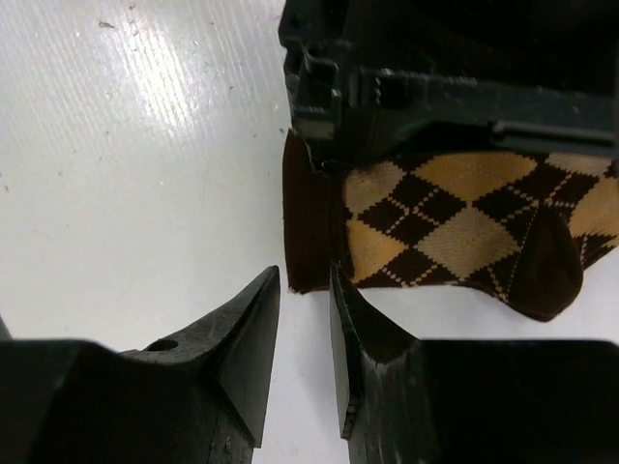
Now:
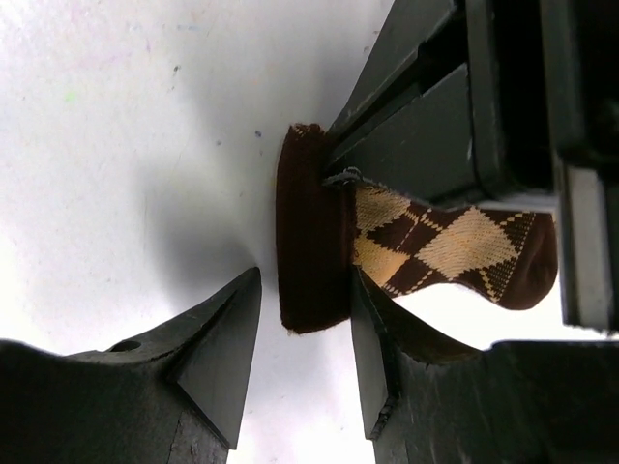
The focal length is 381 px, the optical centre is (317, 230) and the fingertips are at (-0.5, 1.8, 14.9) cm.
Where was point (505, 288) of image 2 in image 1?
[511, 283]
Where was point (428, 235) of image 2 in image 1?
[425, 228]
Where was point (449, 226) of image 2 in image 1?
[446, 222]
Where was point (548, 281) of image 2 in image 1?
[565, 281]
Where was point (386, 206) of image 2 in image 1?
[370, 191]
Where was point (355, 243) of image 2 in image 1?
[347, 223]
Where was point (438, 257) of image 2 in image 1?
[441, 252]
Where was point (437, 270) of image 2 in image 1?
[443, 265]
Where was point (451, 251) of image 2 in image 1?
[455, 249]
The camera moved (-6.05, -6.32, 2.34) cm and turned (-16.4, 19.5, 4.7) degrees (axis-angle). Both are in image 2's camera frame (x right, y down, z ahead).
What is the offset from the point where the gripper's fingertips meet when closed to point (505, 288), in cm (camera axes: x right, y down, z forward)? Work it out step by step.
Same point in image 1: (511, 283)
Lens distortion: small
Without the rotation = (511, 283) rotated by (16.4, -19.5, -4.7) degrees = (366, 163)
Disparity in x = 366 − 505 = -139 px
Pixels from centre = 366 − 317 = 49 px
Depth = (focal length × move right − pixels from centre × move ahead) / disparity = (381 × (-6.05) − 49 × 2.34) / (-139) = (-2305.05 − 114.66) / (-139) = -2419.71 / (-139) = 17.4 cm
Right of the camera = (x − centre x) × depth / focal length = (505 − 317) × 17.4 / 381 = 8.6 cm
Down from the camera = (y − centre y) × depth / focal length = (288 − 230) × 17.4 / 381 = 2.6 cm
From the fingertips = (right, down, depth) − fingertips = (8.6, 2.6, 17.4) − (-0.5, 1.8, 14.9) = (9.1, 0.8, 2.5) cm
If I closed now, would that point be between the fingertips? no
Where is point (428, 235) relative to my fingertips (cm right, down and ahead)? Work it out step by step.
Same point in image 1: (425, 228)
Lens distortion: small
Without the rotation = (425, 228) rotated by (16.4, -19.5, -4.7) degrees = (288, 113)
Disparity in x = 288 − 428 = -140 px
Pixels from centre = 288 − 317 = -29 px
Depth = (focal length × move right − pixels from centre × move ahead) / disparity = (381 × (-6.05) − (-29) × 2.34) / (-140) = (-2305.05 − (-67.86)) / (-140) = -2237.19 / (-140) = 16.0 cm
Right of the camera = (x − centre x) × depth / focal length = (428 − 317) × 16.0 / 381 = 4.7 cm
Down from the camera = (y − centre y) × depth / focal length = (235 − 230) × 16.0 / 381 = 0.2 cm
From the fingertips = (right, down, depth) − fingertips = (4.7, 0.2, 16.0) − (-0.5, 1.8, 14.9) = (5.2, -1.6, 1.1) cm
If I closed now, would that point be between the fingertips? no
